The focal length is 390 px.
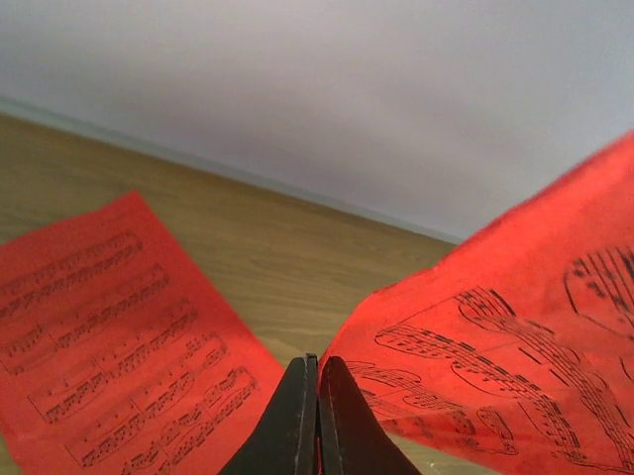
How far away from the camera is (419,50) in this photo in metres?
0.437

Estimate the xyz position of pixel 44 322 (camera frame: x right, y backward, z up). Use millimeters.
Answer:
(-226, -320, -67)

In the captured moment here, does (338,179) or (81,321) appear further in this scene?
(338,179)

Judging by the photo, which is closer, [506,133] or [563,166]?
[506,133]

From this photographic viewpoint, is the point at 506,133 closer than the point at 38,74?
No

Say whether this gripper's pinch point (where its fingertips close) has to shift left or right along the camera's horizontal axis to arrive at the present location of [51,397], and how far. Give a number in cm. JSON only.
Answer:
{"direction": "left", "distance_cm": 20.4}

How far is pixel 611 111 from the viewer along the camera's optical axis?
1.782ft

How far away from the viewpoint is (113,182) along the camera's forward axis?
1.425ft

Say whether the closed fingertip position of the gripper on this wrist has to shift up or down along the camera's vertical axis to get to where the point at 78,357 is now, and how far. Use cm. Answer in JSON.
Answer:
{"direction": "down", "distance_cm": 6.3}

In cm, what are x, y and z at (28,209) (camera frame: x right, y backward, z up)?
(-27.7, -37.1, 3.1)

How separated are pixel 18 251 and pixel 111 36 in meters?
0.228

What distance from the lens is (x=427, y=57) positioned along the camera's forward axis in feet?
1.458

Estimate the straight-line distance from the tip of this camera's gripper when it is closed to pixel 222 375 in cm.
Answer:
31.0

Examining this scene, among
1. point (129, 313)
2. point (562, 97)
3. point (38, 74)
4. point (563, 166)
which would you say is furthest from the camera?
point (563, 166)

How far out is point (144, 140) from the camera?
490 mm

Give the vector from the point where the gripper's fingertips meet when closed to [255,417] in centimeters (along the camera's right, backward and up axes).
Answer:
(-5.9, -27.6, -13.4)

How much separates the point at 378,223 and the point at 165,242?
35.4 cm

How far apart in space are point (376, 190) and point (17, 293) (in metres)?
0.478

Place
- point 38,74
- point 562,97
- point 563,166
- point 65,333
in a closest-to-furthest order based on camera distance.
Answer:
point 65,333, point 38,74, point 562,97, point 563,166

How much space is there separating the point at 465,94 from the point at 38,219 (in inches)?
19.71

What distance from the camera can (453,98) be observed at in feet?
1.623

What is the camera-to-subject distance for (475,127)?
53.8 cm

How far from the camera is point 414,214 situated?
0.689 meters

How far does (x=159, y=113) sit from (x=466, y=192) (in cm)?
48.5

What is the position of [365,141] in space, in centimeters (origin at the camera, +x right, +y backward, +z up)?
(6.8, -53.7, 13.9)

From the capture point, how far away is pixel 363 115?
0.501 meters
